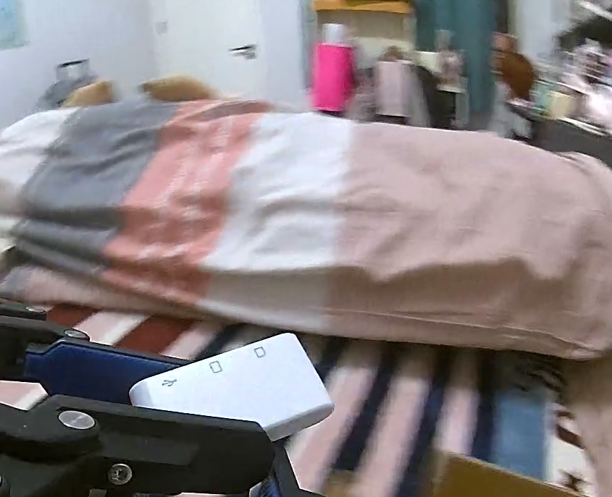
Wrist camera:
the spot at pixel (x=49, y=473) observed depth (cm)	5.2
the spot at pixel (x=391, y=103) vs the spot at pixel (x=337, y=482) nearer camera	spot at pixel (x=337, y=482)
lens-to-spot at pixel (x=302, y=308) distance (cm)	54.3
